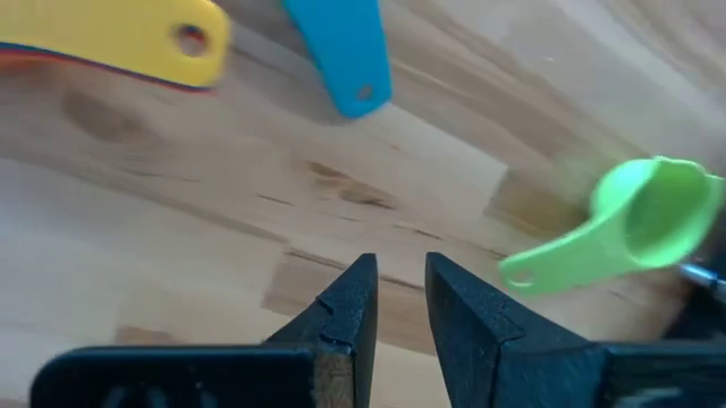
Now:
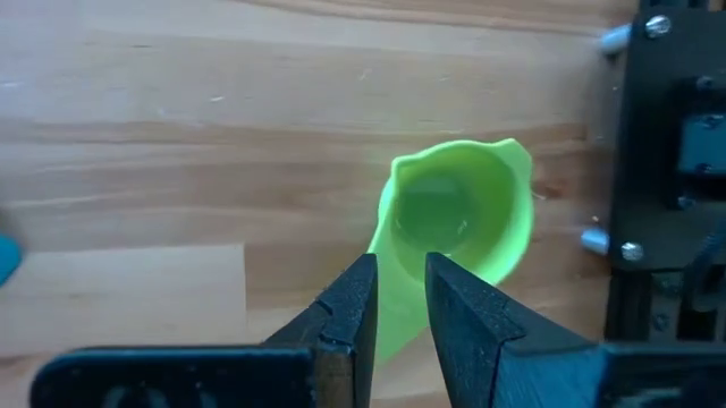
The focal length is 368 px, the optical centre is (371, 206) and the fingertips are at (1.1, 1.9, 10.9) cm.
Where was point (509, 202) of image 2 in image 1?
[688, 217]
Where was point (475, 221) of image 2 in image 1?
[654, 215]
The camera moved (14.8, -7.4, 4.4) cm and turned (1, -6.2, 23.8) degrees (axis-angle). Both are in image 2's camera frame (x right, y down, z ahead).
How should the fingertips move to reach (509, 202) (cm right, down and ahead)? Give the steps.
Match in image 1: (688, 217)
Lens distortion: small
Without the rotation = (688, 217) rotated by (-1, 6.2, -23.8) degrees = (738, 74)
Parallax in x = 738 - 509 = 229 px
Pixels from centre = 738 - 371 = 367 px
Depth = (focal length × move right - pixels from centre × move ahead) / parallax = (368 × 14.8 - 367 × 4.4) / 229 = (5446.4 - 1614.8) / 229 = 3831.6 / 229 = 16.7 cm
Right of the camera = (x - centre x) × depth / focal length = (509 - 371) × 16.7 / 368 = 6.3 cm
Down from the camera = (y - centre y) × depth / focal length = (202 - 206) × 16.7 / 368 = -0.2 cm
From the fingertips = (right, down, depth) - fingertips = (6.3, -0.2, 16.7) - (1.1, 1.9, 10.9) = (5.2, -2.1, 5.8) cm
If I closed now, would that point be between the fingertips? no
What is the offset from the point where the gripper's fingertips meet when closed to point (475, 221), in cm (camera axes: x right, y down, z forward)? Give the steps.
Match in image 1: (654, 215)
Lens distortion: small
Without the rotation = (654, 215) rotated by (-1, 6.2, -23.8) degrees = (700, 88)
Parallax in x = 700 - 475 = 225 px
Pixels from centre = 700 - 371 = 329 px
Depth = (focal length × move right - pixels from centre × move ahead) / parallax = (368 × 14.8 - 329 × 4.4) / 225 = (5446.4 - 1447.6) / 225 = 3998.8 / 225 = 17.8 cm
Right of the camera = (x - centre x) × depth / focal length = (475 - 371) × 17.8 / 368 = 5.0 cm
Down from the camera = (y - centre y) × depth / focal length = (221 - 206) × 17.8 / 368 = 0.7 cm
From the fingertips = (right, down, depth) - fingertips = (5.0, 0.7, 17.8) - (1.1, 1.9, 10.9) = (3.9, -1.2, 6.9) cm
If I closed now, would that point be between the fingertips? no
